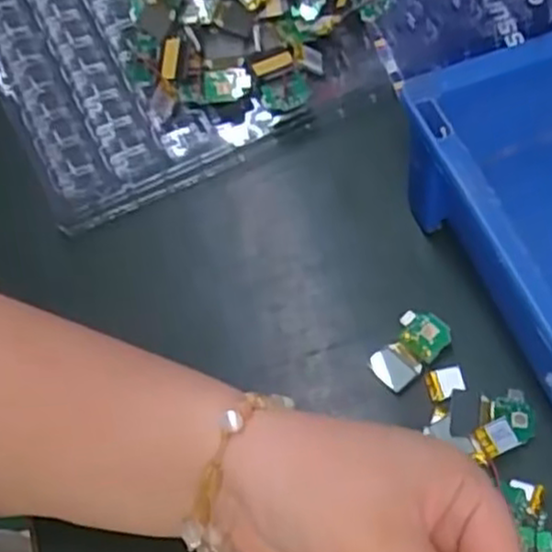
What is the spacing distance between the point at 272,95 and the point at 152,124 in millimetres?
67

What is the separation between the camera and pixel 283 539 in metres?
0.240

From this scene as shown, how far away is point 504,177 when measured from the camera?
14.49 inches

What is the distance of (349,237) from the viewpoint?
38.3 centimetres

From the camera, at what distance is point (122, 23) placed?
478mm

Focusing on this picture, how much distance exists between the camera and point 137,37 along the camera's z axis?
17.88 inches

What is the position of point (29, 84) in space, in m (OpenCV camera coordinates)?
(-0.134, -0.103, 0.470)

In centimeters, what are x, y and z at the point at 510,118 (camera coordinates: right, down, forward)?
(11.4, -7.6, 36.2)

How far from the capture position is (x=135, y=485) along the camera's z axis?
0.895 feet

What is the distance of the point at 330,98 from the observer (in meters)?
0.423

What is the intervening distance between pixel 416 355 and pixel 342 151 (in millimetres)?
130

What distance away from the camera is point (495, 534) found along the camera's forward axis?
23.0cm

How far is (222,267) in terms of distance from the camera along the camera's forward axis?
39.0 cm

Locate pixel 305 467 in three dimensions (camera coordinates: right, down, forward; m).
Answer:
(0.010, 0.064, 0.240)

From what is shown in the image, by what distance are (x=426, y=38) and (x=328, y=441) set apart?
27.7cm
